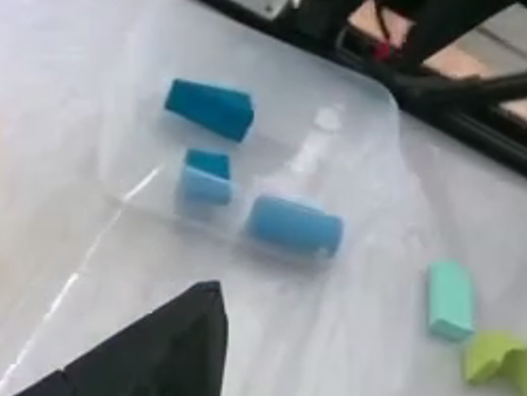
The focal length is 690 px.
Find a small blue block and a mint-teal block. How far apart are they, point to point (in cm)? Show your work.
Small blue block: pixel (210, 104), depth ≈ 51.5 cm
Mint-teal block: pixel (451, 303), depth ≈ 50.0 cm
Offset in the image plane ≈ 23.1 cm
Depth offset = 51.5 - 50.0 = 1.5 cm
Straight-line distance = √(offset in the image plane² + depth offset²) = √(23.1² + 1.5²) = 23.1 cm
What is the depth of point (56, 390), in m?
0.07
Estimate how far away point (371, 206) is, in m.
0.55
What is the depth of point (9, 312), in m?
0.37
